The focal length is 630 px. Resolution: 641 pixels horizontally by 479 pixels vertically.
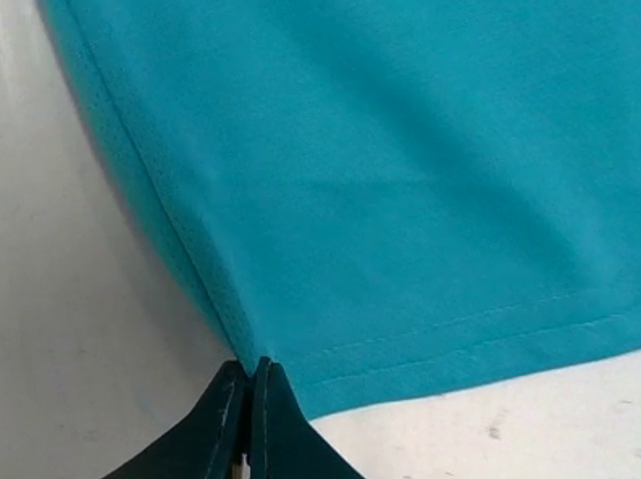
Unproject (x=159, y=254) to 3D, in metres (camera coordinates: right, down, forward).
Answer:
(-0.038, 0.004, 0.149)

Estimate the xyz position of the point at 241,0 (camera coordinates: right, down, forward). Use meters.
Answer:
(-0.017, -0.051, 0.142)

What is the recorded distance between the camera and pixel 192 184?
146 mm

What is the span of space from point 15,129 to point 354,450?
0.381 ft

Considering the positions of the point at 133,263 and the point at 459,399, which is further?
the point at 459,399

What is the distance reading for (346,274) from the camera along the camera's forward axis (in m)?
0.16

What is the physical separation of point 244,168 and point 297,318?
3.9cm

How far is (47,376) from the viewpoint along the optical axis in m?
0.15

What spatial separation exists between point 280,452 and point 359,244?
77mm

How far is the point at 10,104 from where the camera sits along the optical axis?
0.450ft

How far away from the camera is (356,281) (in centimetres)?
15.9

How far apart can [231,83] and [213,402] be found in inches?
2.87

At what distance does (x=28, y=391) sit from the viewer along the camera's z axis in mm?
149

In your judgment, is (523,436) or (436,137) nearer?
(436,137)

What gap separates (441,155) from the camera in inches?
6.13

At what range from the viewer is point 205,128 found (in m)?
0.15

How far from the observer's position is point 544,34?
15.7 centimetres

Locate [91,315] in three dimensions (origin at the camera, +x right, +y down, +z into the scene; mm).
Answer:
(-55, 18, 149)

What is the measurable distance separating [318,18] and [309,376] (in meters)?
0.09

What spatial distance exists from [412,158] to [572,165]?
4.1 cm
